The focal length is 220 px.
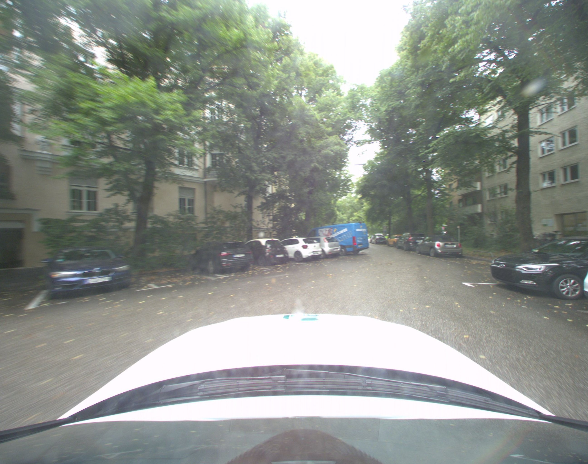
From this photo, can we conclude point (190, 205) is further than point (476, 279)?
Yes

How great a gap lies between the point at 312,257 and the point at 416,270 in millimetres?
6314

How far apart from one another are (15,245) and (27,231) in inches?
293

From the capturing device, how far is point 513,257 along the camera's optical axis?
6025 millimetres

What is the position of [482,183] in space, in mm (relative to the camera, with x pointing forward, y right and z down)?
(27008, 22689, -5746)

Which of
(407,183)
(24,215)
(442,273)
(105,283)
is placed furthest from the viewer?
(407,183)

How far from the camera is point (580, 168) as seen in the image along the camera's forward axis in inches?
643

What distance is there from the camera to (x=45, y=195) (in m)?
12.9

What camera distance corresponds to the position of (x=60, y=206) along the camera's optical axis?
13.3m

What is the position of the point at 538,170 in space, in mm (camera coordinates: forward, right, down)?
(19675, 21491, -5295)

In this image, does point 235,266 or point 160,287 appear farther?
point 235,266

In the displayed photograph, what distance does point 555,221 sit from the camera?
1832 cm

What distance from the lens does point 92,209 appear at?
1658 cm

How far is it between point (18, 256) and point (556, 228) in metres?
46.5

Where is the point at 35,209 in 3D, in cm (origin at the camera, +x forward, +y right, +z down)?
(1260, -1504, -122)

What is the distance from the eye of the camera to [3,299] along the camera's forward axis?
6311 mm

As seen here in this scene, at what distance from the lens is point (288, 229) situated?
61.4 ft

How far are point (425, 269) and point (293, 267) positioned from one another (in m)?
5.74

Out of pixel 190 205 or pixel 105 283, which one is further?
pixel 190 205

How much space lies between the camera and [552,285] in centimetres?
513

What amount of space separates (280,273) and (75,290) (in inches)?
237

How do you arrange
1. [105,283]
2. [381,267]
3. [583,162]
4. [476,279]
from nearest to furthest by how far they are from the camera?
[105,283] → [476,279] → [381,267] → [583,162]

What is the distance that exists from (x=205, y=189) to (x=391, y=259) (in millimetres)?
15974
